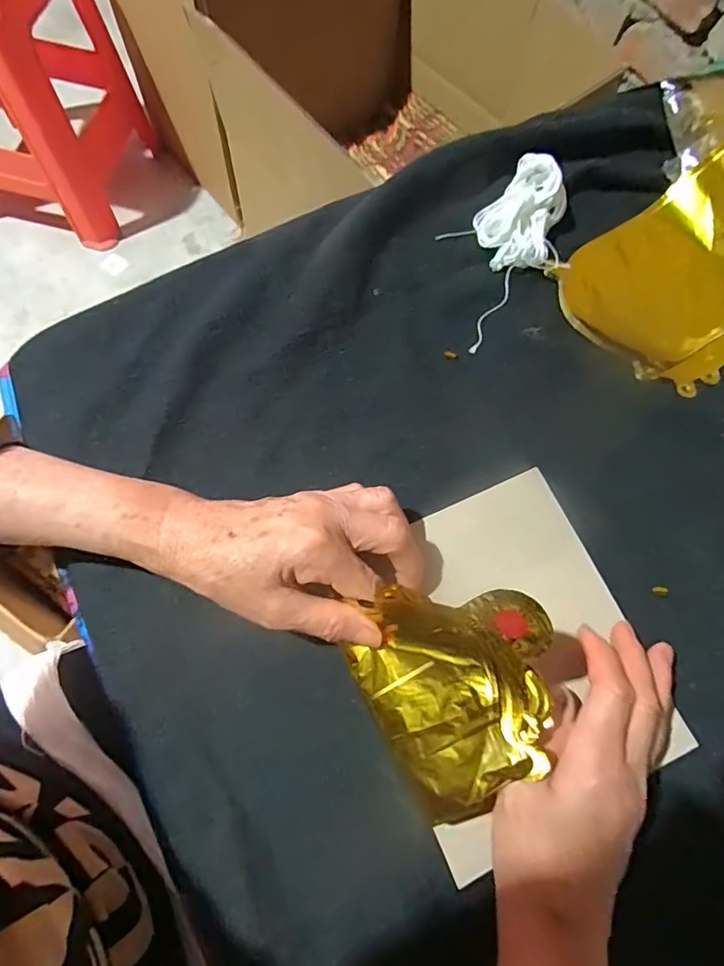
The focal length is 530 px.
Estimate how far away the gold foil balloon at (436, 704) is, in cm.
27.7
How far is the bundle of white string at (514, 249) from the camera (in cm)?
40.6
